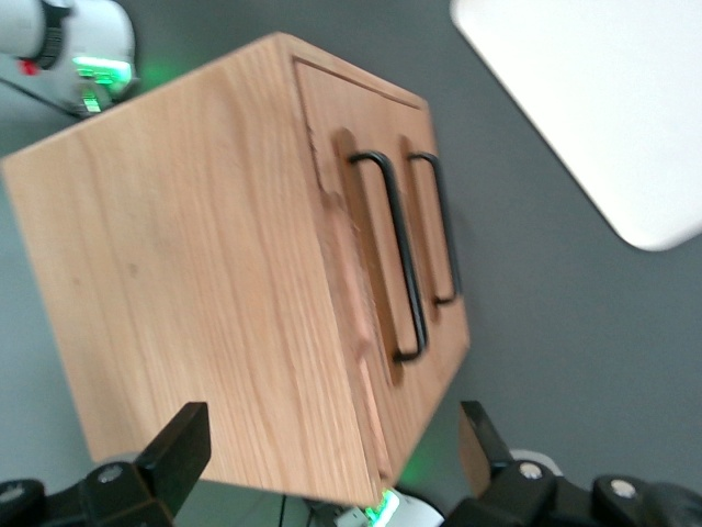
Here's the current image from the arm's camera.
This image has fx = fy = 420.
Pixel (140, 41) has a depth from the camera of 75.1 centimetres.
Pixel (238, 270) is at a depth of 31.3 centimetres.
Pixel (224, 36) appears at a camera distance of 67.0 centimetres.
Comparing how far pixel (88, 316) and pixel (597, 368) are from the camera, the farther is pixel (597, 368).
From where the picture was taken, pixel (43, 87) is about 77.0 centimetres away.
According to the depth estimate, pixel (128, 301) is 38.0 centimetres from the camera.
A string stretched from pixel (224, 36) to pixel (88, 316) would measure 49.1 centimetres.
